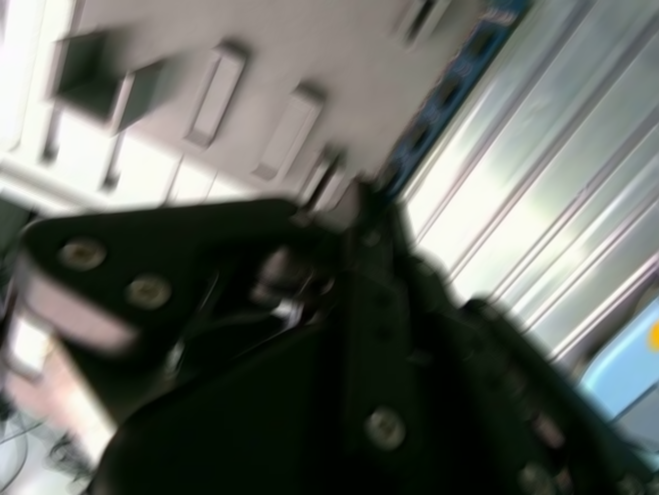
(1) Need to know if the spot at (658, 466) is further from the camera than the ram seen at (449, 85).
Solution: yes
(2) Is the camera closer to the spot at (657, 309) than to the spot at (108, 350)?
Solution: no
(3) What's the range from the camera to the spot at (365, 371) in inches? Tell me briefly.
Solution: The camera is 3.0 inches from the spot at (365, 371).
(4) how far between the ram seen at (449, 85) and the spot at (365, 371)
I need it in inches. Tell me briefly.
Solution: Around 4.6 inches.
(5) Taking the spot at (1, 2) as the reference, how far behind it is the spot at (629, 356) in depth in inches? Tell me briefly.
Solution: My estimate is 2.7 inches.
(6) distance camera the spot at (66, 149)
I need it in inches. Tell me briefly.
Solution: About 11.3 inches.
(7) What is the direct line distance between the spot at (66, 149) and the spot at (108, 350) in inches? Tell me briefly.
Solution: About 10.5 inches apart.
